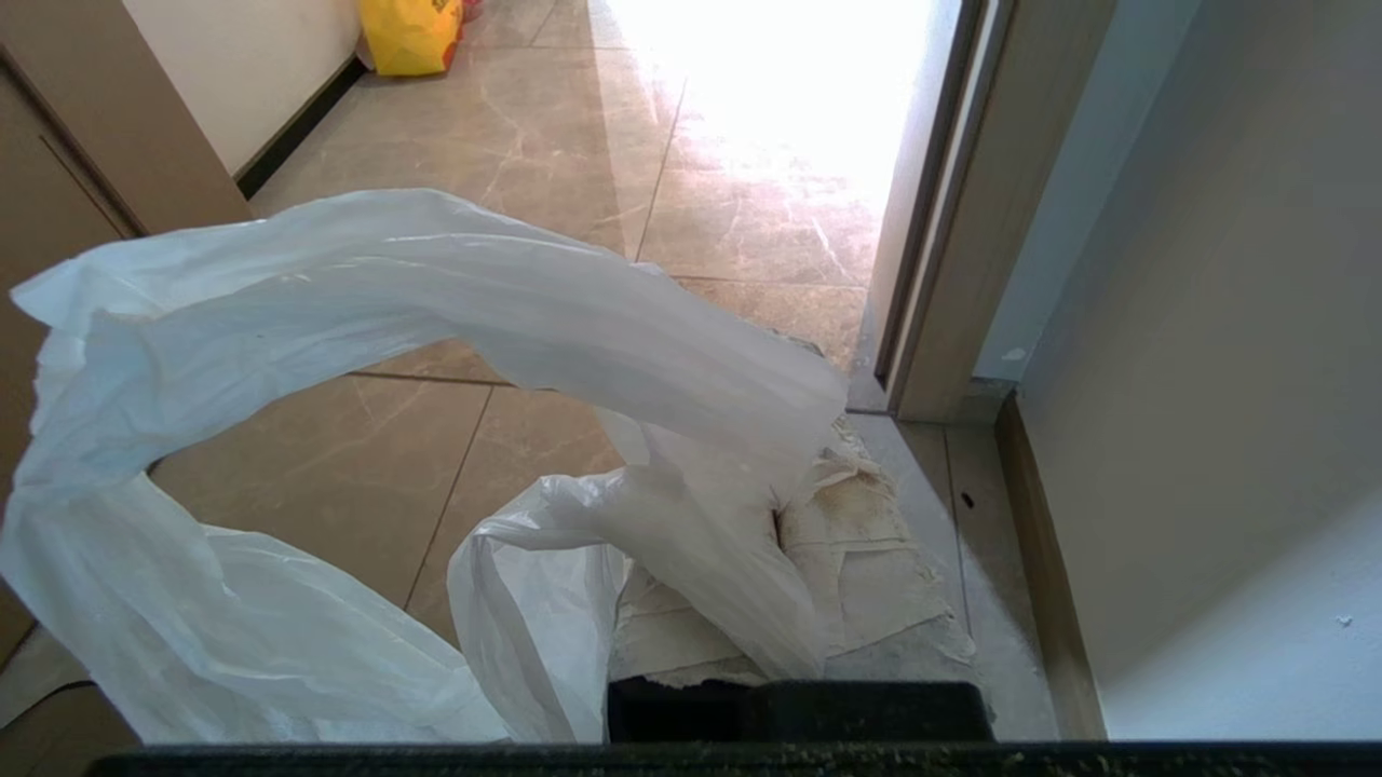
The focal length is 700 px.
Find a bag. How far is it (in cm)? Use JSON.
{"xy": [415, 30], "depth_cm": 153.4}
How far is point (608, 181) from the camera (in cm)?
132.2
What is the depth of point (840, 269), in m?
1.137
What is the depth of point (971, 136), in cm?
64.0
